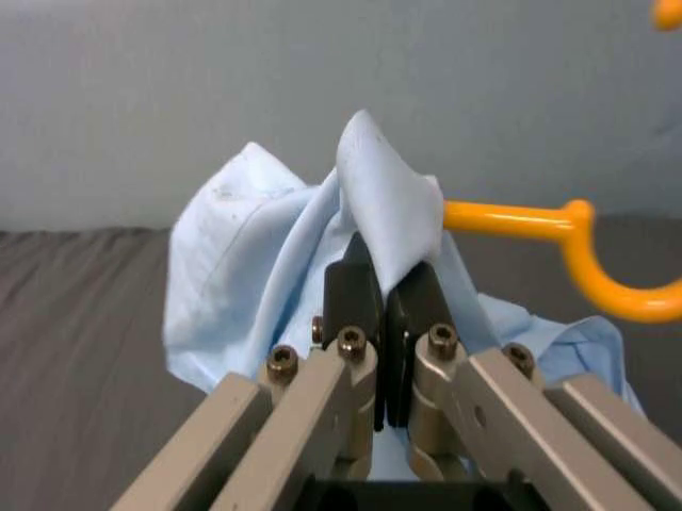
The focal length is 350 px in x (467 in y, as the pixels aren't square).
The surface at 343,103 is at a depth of 53.9 centimetres.
